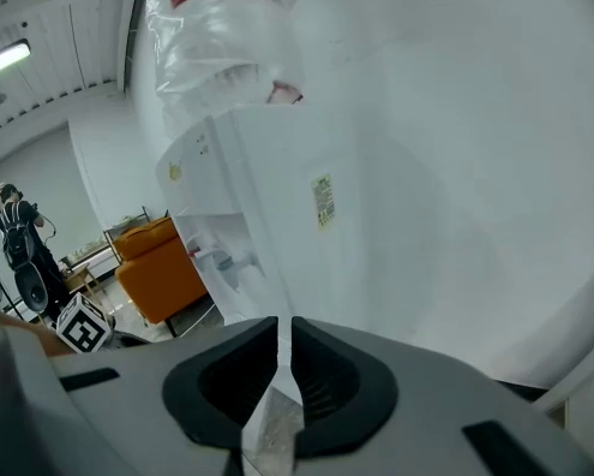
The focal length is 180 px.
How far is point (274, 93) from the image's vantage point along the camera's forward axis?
226mm

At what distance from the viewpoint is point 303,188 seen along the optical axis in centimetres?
19.8

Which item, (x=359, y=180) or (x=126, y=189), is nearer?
(x=359, y=180)

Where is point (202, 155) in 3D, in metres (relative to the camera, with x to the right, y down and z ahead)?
(-0.092, -0.081, 0.155)

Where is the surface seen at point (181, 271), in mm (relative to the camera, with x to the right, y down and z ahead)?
(-636, 187, 887)

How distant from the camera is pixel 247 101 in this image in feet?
0.766

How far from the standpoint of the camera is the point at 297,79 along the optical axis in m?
0.246

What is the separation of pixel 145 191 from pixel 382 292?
309.4 centimetres

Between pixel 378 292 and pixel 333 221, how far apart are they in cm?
31.2

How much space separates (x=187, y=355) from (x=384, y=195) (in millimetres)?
394

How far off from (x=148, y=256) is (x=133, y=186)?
2.235m

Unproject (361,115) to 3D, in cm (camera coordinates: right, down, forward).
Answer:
(13.0, -23.6, 30.7)

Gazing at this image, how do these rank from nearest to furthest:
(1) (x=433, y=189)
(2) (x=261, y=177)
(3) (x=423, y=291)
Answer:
(2) (x=261, y=177)
(1) (x=433, y=189)
(3) (x=423, y=291)

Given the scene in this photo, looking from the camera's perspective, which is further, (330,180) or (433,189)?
(433,189)

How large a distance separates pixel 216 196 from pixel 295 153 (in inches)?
3.74

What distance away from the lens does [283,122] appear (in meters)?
0.163

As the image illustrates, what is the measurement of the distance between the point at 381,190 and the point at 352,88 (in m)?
0.214

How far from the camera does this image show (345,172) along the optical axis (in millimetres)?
298

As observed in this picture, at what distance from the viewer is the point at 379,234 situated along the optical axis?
1.300ft

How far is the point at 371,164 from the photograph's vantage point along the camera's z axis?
342mm

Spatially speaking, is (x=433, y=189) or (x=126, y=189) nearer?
(x=433, y=189)

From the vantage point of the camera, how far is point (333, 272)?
28.4 centimetres

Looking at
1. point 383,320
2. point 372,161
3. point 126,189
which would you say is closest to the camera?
point 372,161
